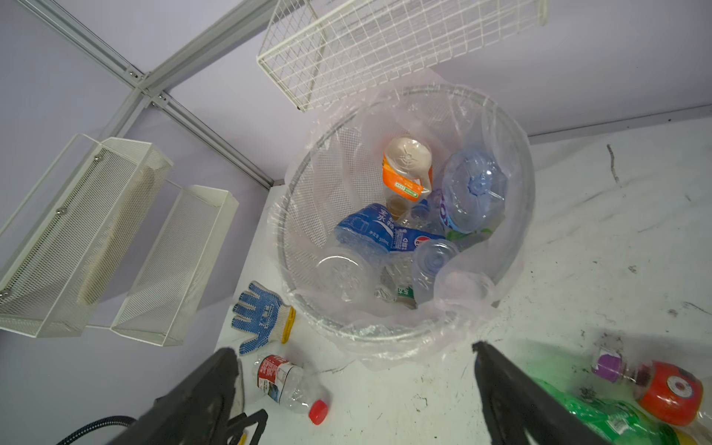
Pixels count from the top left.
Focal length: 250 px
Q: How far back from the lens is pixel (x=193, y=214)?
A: 63.7cm.
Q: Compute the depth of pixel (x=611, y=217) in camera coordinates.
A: 37.4cm.
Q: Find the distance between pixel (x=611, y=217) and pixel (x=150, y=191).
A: 79.3cm.
